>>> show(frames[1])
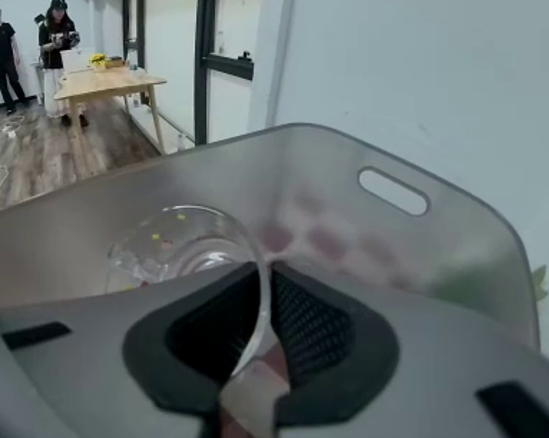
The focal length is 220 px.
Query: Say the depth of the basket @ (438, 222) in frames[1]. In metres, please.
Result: 0.206 m from the camera.
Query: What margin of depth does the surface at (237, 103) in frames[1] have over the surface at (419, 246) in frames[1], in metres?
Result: It's 1.013 m deeper.
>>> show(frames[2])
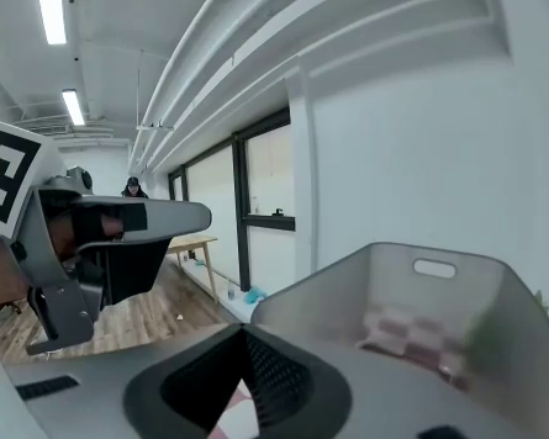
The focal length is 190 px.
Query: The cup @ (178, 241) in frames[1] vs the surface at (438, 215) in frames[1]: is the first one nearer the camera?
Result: Yes.
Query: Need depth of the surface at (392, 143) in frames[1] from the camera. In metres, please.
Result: It's roughly 0.551 m from the lens.
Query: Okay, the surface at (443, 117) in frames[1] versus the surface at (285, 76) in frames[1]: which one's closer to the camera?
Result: It's the surface at (443, 117) in frames[1].
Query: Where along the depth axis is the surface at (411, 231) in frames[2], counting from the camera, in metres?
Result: The depth is 0.658 m.
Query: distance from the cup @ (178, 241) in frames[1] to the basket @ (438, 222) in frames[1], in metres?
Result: roughly 0.249 m
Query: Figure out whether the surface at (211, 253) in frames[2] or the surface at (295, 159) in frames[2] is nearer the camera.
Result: The surface at (295, 159) in frames[2] is closer.
